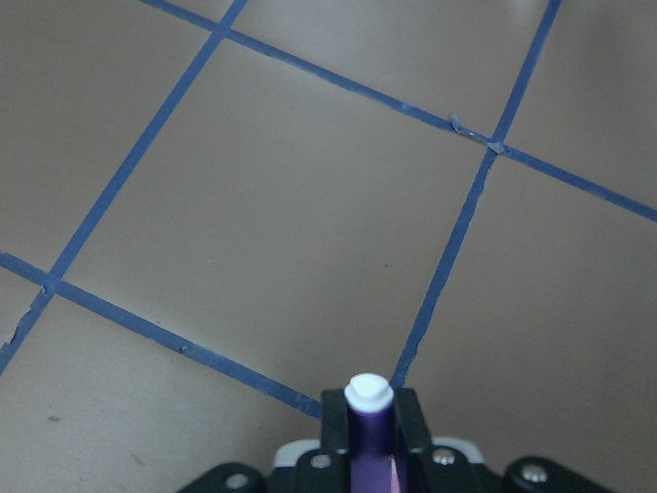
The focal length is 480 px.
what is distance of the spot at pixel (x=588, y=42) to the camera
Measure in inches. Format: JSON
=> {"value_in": 16.4}
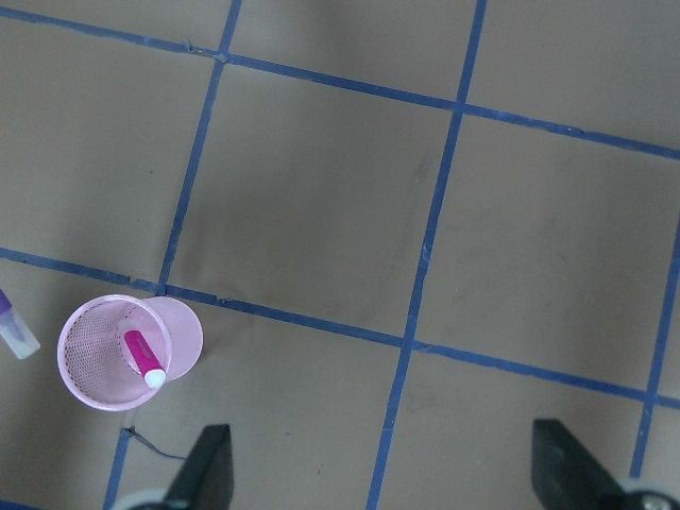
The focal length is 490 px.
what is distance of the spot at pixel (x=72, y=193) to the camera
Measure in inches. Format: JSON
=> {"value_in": 19.4}
